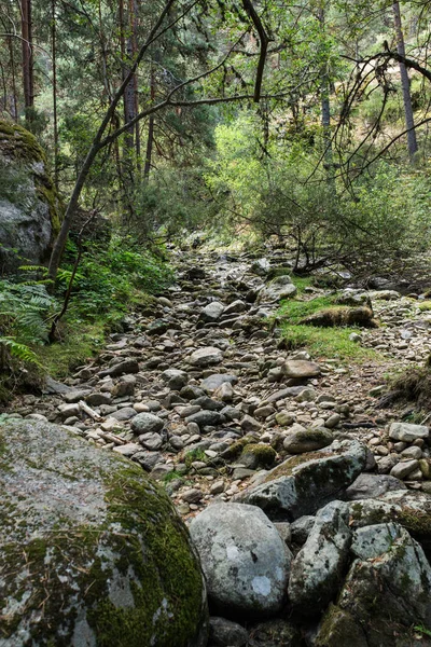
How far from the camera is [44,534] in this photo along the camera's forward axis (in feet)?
4.99

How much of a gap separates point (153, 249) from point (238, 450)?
9.21 m

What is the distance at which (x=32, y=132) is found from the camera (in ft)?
32.5

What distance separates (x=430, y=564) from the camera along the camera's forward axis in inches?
79.3

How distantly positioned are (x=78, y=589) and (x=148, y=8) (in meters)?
15.5

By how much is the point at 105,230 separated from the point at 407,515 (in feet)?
31.5

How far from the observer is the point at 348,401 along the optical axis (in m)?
4.18

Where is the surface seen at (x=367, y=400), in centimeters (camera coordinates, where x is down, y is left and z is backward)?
(71, -140, -411)

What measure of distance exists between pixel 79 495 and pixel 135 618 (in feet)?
1.62

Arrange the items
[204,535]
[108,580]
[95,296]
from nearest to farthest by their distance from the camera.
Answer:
[108,580], [204,535], [95,296]

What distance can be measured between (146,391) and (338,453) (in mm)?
2631

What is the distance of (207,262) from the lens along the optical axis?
13.9 metres

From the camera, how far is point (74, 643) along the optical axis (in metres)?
1.30

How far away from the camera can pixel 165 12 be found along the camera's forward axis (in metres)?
4.93

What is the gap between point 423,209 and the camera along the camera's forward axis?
32.8ft

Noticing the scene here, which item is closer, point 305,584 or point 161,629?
point 161,629

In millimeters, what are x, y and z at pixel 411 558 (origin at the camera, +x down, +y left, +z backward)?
(999, -834, -1911)

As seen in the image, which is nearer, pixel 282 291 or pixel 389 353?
pixel 389 353

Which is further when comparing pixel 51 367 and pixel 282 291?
pixel 282 291

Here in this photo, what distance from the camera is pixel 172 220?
11.4m

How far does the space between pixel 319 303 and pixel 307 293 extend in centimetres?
135

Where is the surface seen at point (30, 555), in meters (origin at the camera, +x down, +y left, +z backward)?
(0.74, 0.59, -1.44)

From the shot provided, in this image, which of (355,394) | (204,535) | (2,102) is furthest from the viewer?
(2,102)
